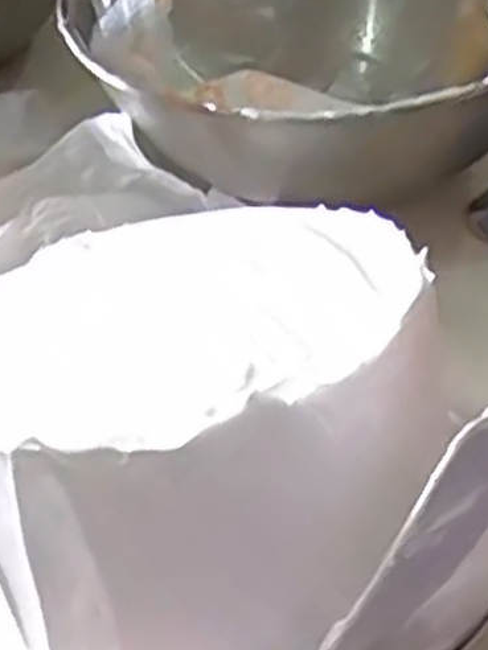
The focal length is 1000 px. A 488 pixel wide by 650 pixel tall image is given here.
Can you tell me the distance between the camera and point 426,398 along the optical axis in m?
0.279

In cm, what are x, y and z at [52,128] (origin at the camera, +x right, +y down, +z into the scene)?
(-10.2, -10.4, 55.5)

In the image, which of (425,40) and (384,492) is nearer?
(384,492)

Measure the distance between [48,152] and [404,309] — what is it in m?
0.319

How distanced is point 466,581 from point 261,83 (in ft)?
0.948

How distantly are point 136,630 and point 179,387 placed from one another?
0.066 m

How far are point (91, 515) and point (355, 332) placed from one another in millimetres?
82

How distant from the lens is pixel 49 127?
0.555 metres

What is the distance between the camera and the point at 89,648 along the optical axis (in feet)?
0.863

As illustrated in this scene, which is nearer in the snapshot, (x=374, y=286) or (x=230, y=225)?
(x=374, y=286)

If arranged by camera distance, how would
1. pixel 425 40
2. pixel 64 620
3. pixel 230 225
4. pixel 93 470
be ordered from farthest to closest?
pixel 425 40
pixel 230 225
pixel 64 620
pixel 93 470

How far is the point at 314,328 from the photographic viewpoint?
0.875 feet

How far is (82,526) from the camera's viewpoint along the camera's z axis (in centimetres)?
24.3

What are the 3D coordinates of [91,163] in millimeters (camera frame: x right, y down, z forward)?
(-78, -82, 529)

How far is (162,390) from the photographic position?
0.252m

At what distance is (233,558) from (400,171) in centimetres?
27.1

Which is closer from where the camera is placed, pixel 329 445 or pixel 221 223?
pixel 329 445

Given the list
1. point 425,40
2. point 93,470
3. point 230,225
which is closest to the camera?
point 93,470

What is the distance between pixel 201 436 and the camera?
0.234m

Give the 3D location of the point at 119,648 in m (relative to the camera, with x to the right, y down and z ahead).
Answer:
(-0.033, 0.086, 0.259)

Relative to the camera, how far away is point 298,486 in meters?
0.244

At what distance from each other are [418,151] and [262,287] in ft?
0.643

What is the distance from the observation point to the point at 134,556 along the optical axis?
24.5cm
